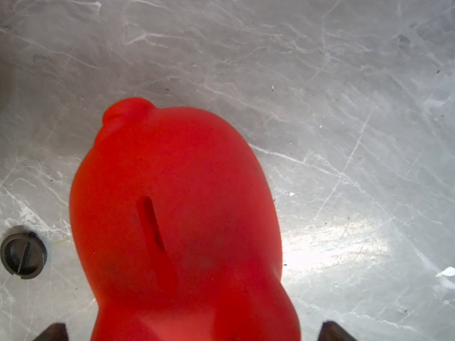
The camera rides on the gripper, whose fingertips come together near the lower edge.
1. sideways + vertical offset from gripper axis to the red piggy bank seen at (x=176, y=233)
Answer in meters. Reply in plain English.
To center the red piggy bank seen at (x=176, y=233) on the tool axis, the gripper moves 0.007 meters to the left and 0.032 meters up.
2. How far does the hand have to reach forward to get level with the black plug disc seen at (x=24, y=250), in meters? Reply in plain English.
For the fingertips to be even with the black plug disc seen at (x=24, y=250), the arm must advance 0.098 meters.
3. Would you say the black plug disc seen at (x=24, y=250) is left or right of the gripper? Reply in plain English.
Compared with the jaws, the black plug disc seen at (x=24, y=250) is off to the left.
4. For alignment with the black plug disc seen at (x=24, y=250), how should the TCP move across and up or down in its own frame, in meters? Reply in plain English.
The in-plane displacement from the gripper axis to the black plug disc seen at (x=24, y=250) amounts to 0.131 meters to the left and 0.043 meters down.
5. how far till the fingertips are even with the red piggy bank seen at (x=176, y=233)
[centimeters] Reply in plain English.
The remaining forward travel before the fingers are even with the red piggy bank seen at (x=176, y=233) is 1.6 centimeters.
